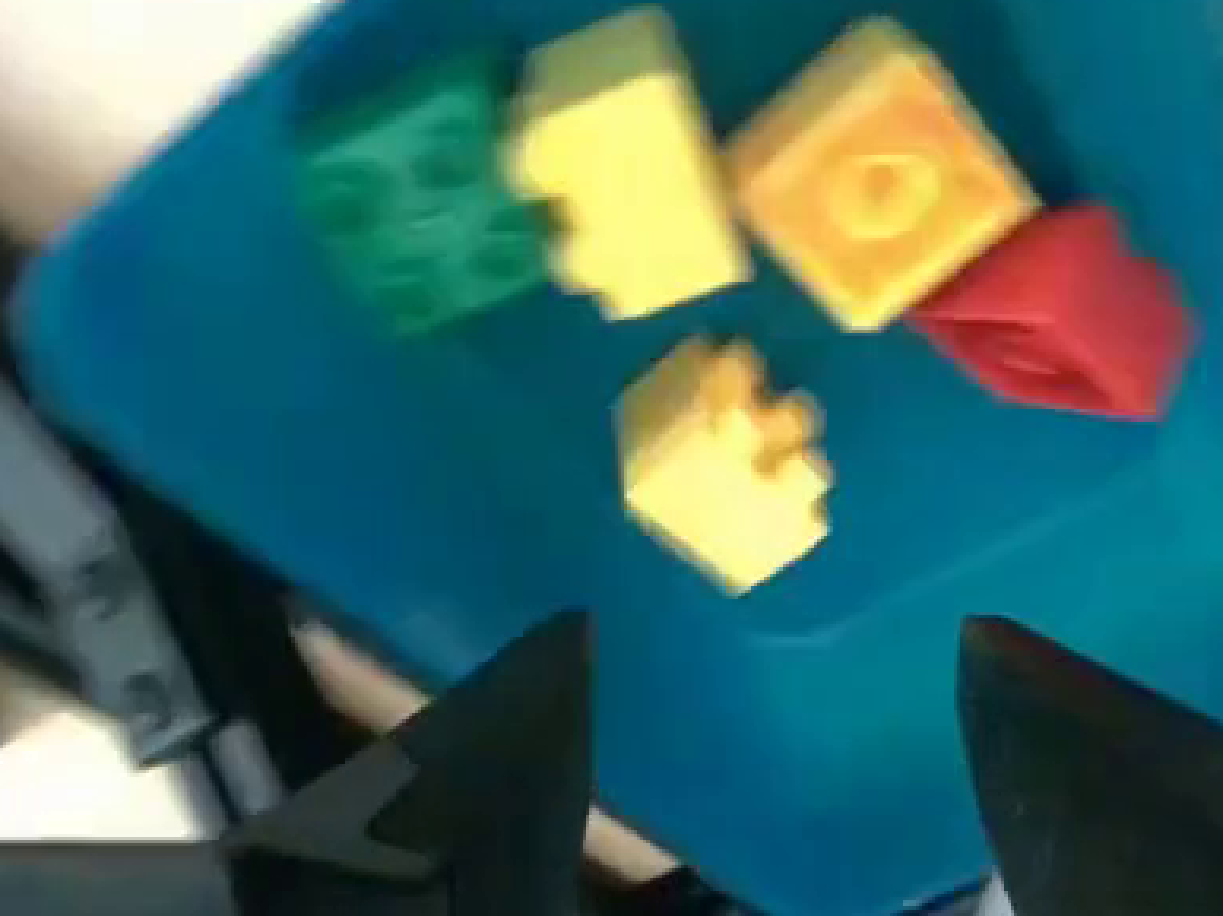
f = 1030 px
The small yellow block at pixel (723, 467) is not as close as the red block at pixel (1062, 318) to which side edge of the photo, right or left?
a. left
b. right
b
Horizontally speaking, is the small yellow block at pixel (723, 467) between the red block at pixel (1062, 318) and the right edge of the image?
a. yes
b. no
b
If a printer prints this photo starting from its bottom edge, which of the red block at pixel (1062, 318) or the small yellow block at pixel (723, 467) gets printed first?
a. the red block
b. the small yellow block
b
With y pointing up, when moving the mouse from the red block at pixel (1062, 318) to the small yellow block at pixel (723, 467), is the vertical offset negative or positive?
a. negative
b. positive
a
